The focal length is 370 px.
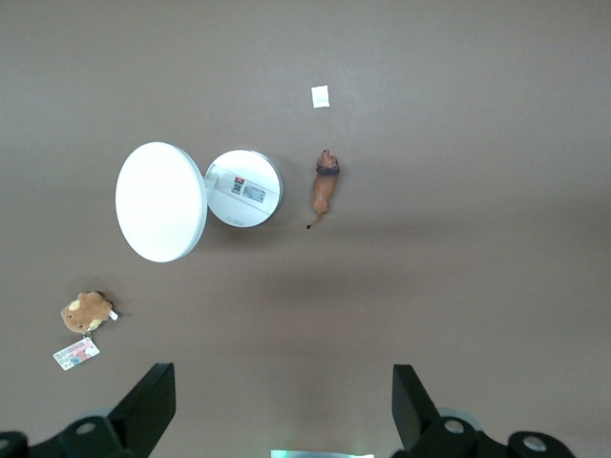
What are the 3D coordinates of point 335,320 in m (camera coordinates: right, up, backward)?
(0.046, -0.149, -0.633)

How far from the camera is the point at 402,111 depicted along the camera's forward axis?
550 mm

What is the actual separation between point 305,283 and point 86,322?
0.38 meters

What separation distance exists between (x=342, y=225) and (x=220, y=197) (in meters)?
0.20

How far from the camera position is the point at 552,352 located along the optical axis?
2.037 feet

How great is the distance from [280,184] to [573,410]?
641mm

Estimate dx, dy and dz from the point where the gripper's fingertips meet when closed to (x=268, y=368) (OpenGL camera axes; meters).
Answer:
(-0.061, -0.181, -0.498)

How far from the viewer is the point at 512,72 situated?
1.734ft

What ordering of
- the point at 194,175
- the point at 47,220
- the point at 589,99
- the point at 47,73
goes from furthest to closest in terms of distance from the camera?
the point at 47,220, the point at 47,73, the point at 589,99, the point at 194,175

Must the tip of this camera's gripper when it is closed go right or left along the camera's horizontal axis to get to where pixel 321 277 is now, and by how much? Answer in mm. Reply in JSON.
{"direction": "right", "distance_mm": 32}

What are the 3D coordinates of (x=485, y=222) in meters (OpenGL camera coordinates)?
(0.278, 0.016, -0.580)

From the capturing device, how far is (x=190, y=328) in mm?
655

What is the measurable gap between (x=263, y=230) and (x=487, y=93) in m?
0.40

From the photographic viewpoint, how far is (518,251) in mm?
586

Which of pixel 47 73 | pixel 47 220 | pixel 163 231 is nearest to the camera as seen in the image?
pixel 163 231

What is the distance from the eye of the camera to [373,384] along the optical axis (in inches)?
25.81

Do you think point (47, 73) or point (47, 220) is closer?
point (47, 73)

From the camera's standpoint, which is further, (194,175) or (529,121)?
(529,121)

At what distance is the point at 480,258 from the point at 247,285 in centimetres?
38.5

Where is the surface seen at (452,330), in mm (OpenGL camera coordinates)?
(244, -165, -624)

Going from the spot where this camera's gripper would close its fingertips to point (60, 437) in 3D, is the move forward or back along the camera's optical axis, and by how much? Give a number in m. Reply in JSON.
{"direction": "back", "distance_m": 0.063}

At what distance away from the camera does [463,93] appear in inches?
21.22

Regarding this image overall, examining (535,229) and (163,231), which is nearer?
(163,231)

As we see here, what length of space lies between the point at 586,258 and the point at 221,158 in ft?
1.94

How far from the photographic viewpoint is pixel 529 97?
0.54 metres

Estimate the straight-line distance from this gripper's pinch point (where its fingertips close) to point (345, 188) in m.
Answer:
0.44

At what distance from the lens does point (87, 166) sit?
0.60 m
